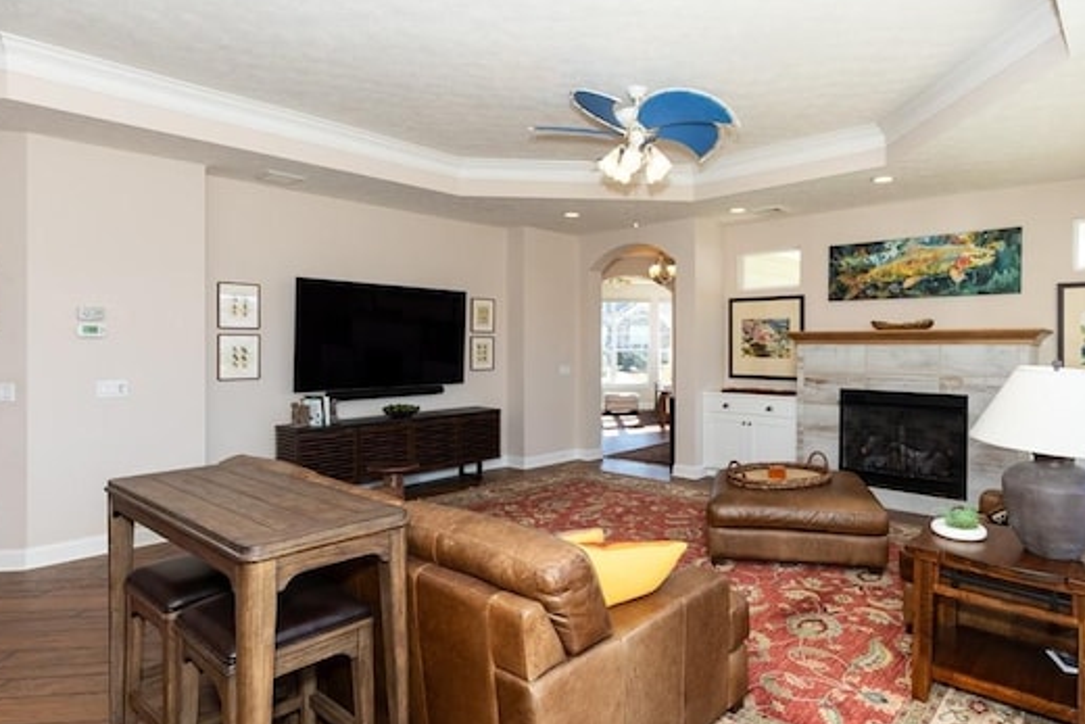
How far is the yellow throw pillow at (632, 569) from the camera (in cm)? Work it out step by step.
Edges: (586, 557), (687, 545)
Real span ≈ 32.6 cm
Span in pixels = √((687 − 586)² + (557 − 545)²) = 102 px
Focal length ≈ 630 px
Distance = focal length × real span ÷ span in pixels = 630 × 32.6 ÷ 102 = 201.4 cm
